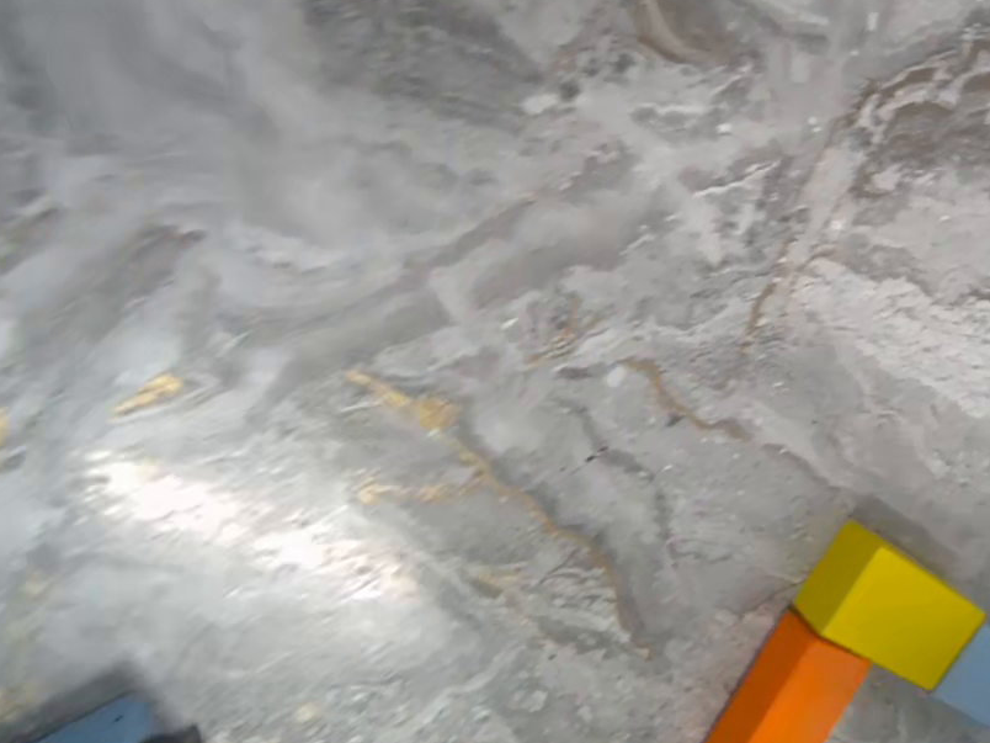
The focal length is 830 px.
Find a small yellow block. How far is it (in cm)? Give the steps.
Position in the image: (876, 600)
Endpoints: (857, 654), (919, 565)
Apparent size = √((919 − 857)² + (654 − 565)²) = 108 px
True size ≈ 3.0 cm
Distance = focal length × true size ÷ apparent size = 830 × 3.0 ÷ 108 = 23.1 cm
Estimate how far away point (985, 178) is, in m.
0.225
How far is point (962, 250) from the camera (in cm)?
23.0
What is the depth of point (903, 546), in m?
0.259
